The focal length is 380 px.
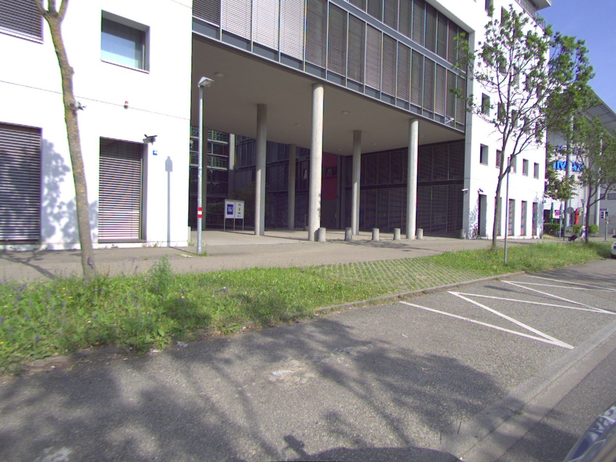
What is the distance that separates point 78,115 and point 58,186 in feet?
21.4

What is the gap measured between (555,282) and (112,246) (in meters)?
12.2

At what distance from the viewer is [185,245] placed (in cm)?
1261

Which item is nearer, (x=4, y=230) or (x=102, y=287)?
(x=102, y=287)

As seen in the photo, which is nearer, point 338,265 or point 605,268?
point 338,265

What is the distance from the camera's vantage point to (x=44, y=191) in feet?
32.8

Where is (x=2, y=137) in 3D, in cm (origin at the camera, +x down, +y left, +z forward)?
(-226, 766, 949)

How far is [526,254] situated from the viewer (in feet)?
48.8

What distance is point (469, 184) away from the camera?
2621cm

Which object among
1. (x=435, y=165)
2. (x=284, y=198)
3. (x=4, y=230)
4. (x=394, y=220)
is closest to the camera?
(x=4, y=230)

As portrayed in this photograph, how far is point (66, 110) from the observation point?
4705mm

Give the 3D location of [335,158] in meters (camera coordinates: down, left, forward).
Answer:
(-6.94, -2.72, 37.86)

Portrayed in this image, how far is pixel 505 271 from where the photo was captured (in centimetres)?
1086

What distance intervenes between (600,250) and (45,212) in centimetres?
2348

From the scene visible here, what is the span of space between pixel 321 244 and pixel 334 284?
339 inches

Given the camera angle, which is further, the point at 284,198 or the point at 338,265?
the point at 284,198

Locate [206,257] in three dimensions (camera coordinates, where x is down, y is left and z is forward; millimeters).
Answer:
(668, 2676, 10098)

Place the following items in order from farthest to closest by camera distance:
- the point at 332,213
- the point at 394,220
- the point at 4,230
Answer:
1. the point at 332,213
2. the point at 394,220
3. the point at 4,230

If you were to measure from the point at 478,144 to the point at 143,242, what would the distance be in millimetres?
23324

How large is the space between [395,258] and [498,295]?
402 cm

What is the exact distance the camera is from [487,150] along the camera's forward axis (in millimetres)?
27901

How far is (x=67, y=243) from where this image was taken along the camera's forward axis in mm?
10370

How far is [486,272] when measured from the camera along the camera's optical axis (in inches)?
410
